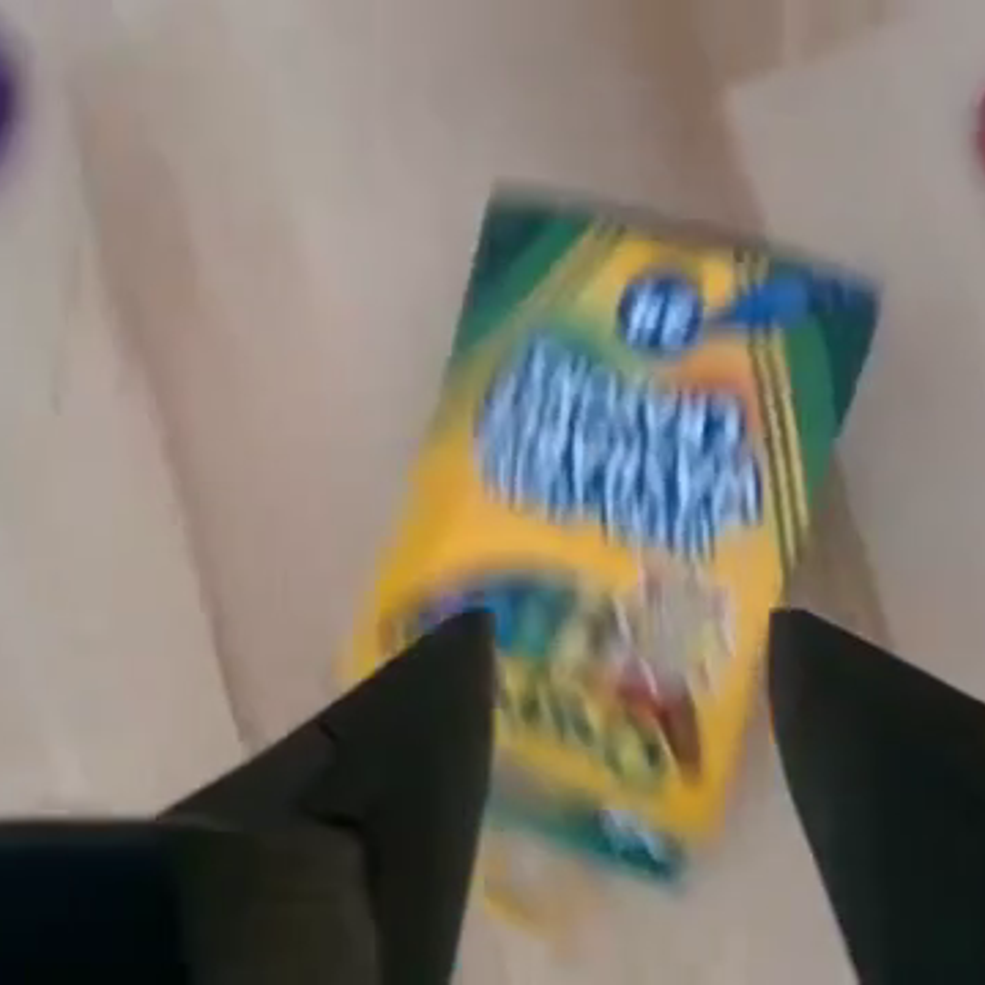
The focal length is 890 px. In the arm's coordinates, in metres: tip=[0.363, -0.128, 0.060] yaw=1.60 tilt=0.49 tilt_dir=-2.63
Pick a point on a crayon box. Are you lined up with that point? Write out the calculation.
Crayon box: at (616, 521)
Where the gripper would land: (675, 633)
Error right in the picture ≈ -0.009 m
Error up in the picture ≈ 0.018 m
Picture right, in the arm's axes = (cos(yaw), sin(yaw)) = (cos(1.60), sin(1.60)) = (-0.029, 1.000)
Picture up, in the arm's axes = (-sin(yaw), cos(yaw)) = (-1.000, -0.029)
Move = error right × picture right + error up × picture up = -0.009 × (-0.029, 1.000) + 0.018 × (-1.000, -0.029) = (-0.018, -0.010) m
Target = tip + move = (0.363, -0.128) + (-0.018, -0.010) = (0.345, -0.138) m
Distance to move = √((-0.018)² + (-0.010)²) = 0.021 m
Lined up (within 0.02 m)? 0.021 ≥ 0.02, so no
